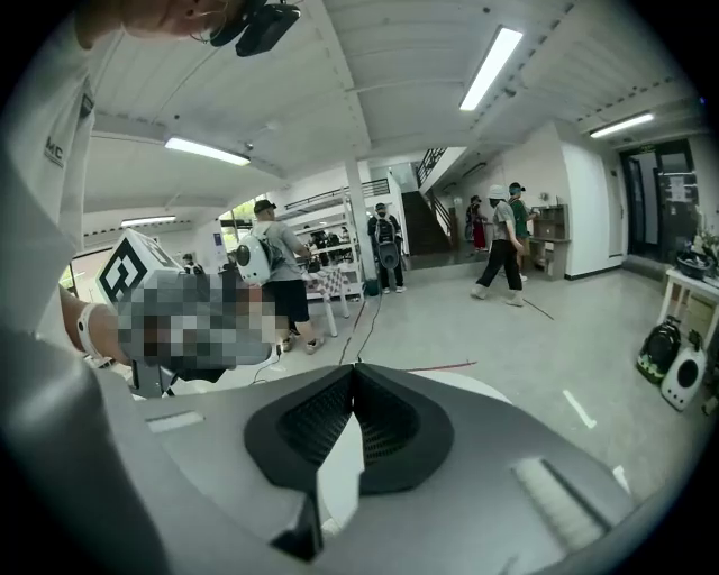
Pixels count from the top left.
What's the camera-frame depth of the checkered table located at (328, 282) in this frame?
about 6.5 feet
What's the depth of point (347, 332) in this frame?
about 6.9 feet
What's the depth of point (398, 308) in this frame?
about 8.2 feet
